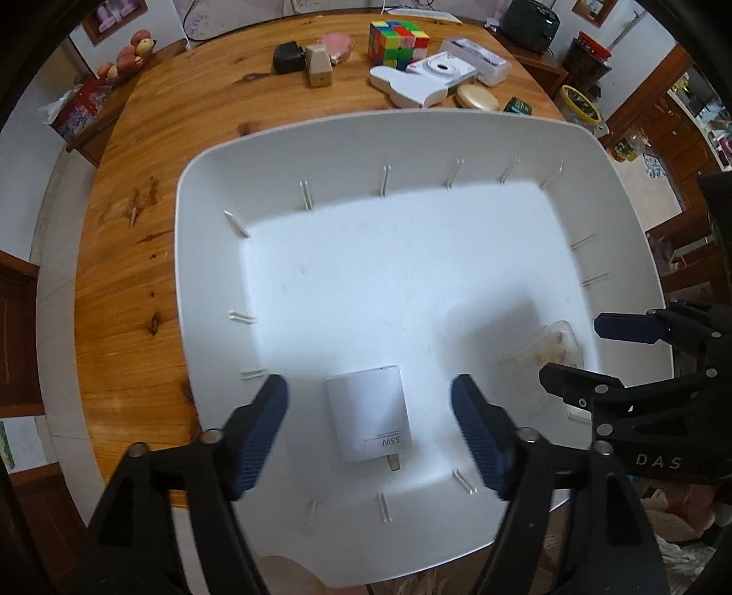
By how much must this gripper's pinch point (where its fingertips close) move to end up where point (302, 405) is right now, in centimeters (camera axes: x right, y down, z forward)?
(-4.3, 3.2, 4.7)

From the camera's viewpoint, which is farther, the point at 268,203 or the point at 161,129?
the point at 161,129

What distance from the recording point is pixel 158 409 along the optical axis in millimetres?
169

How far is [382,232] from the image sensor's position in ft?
0.661

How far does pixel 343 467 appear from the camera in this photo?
17.1cm

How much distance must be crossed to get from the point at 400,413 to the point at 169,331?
0.181 meters

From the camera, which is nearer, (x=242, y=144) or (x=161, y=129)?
(x=242, y=144)

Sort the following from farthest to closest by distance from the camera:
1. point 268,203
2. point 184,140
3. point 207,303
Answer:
point 184,140 → point 268,203 → point 207,303

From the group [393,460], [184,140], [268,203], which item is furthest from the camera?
[184,140]

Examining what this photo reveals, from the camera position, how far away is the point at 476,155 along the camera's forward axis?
182mm

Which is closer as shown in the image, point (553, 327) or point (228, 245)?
point (228, 245)

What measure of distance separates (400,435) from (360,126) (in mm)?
182

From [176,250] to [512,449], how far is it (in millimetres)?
150

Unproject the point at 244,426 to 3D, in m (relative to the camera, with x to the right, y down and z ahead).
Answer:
(-0.039, 0.039, 0.079)

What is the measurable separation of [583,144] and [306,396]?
299 millimetres

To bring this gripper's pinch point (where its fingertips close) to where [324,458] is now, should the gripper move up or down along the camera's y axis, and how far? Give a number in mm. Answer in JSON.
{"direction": "down", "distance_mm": 70}

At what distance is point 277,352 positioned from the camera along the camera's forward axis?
0.182 meters

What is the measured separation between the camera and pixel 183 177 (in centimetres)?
11.2

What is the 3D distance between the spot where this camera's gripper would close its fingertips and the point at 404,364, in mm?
62

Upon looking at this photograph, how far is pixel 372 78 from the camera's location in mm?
223

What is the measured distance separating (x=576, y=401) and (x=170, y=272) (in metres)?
0.284

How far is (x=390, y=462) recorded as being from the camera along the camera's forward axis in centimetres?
15.8

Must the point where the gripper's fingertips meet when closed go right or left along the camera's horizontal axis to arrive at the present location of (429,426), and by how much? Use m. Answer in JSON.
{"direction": "right", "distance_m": 0.044}

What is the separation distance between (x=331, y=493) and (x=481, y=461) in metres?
0.137

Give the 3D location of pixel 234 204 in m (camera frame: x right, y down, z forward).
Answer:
(-0.090, -0.069, 0.167)

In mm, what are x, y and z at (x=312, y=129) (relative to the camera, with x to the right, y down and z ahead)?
(-31, -99, 133)

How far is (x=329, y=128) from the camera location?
136 millimetres
